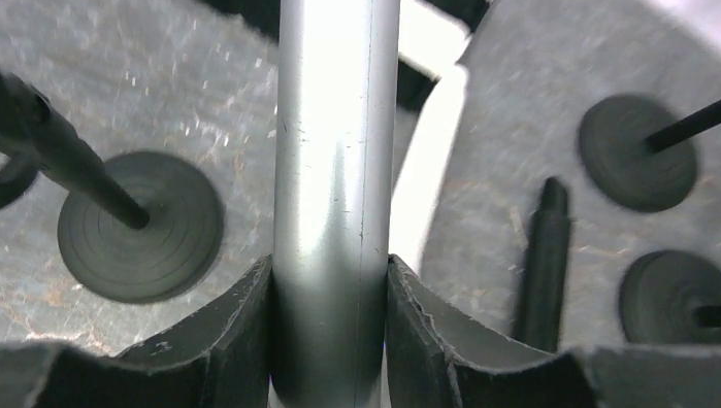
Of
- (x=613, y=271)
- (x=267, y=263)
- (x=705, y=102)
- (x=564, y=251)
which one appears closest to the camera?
(x=267, y=263)

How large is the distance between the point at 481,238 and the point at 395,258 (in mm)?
244

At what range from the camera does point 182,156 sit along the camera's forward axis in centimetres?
33.6

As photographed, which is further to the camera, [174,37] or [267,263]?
[174,37]

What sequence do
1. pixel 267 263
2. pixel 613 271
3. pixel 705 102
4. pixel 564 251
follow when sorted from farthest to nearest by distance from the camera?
pixel 705 102, pixel 613 271, pixel 564 251, pixel 267 263

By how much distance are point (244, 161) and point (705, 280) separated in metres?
0.383

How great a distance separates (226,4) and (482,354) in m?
0.369

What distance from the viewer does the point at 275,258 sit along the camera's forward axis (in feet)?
0.413

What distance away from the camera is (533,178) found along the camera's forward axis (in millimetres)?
391

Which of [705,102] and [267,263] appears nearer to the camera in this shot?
[267,263]

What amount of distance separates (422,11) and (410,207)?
17.4 centimetres

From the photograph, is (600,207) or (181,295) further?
(600,207)

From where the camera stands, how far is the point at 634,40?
0.459 m

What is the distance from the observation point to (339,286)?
0.119 metres

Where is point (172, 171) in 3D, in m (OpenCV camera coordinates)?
(-0.137, -0.024, 0.318)

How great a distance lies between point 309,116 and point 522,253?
0.978 ft

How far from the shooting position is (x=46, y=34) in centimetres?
34.2

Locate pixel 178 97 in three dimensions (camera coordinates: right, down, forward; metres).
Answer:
(-0.145, -0.085, 0.349)

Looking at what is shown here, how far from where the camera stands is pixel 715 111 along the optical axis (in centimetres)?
34.1

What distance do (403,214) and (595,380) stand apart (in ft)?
0.958

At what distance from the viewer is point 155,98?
0.345 m

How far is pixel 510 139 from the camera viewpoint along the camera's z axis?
398 mm

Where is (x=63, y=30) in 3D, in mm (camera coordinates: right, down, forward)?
(-239, -140, 346)
